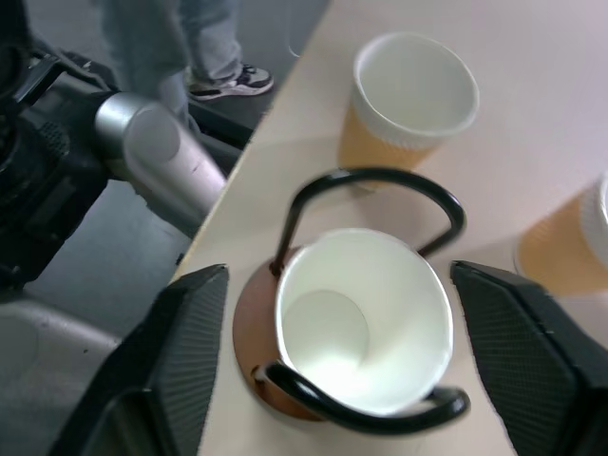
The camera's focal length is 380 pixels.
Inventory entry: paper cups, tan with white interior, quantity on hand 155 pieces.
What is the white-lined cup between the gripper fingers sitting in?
A holder with black curved loops.
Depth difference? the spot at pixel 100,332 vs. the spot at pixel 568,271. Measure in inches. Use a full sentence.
Seen from the camera, the spot at pixel 100,332 lies further off than the spot at pixel 568,271 by about 6.5 in.
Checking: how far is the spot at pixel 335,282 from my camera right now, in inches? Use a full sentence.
In this image, the depth of the spot at pixel 335,282 is roughly 9.2 in.
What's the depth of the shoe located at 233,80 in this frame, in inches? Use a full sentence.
The distance from the camera to the shoe located at 233,80 comes out to 49.0 in.
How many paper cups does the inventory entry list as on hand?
155 pieces
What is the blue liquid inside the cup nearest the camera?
There's no blue liquid; that cup looks empty.
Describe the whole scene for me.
A gripper with dark fingers reaches over a pale tabletop, around a cup held in a brown-based holder with black loops. Other paper cups stand on the table nearby. Past the table edge there is metal and black equipment, and someone in jeans and sneakers is standing on a grey floor.
